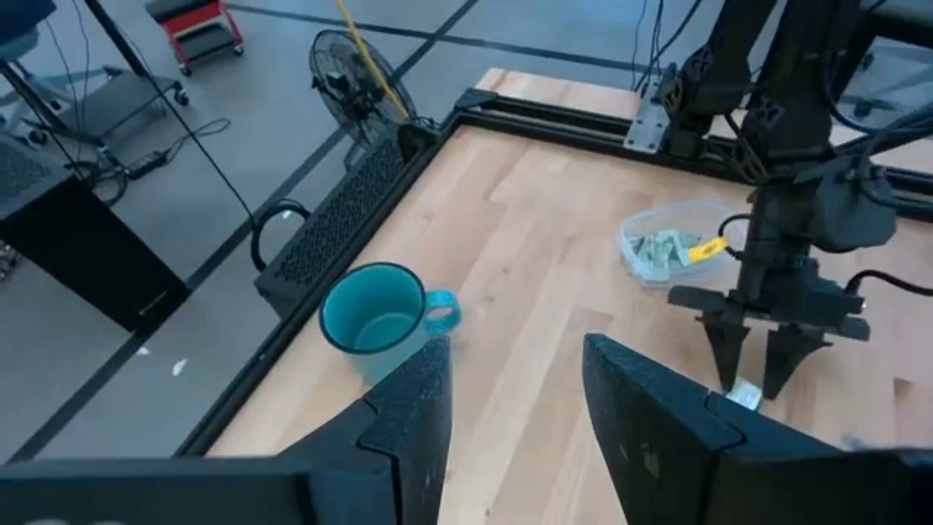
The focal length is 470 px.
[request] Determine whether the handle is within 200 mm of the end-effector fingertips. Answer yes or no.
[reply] No
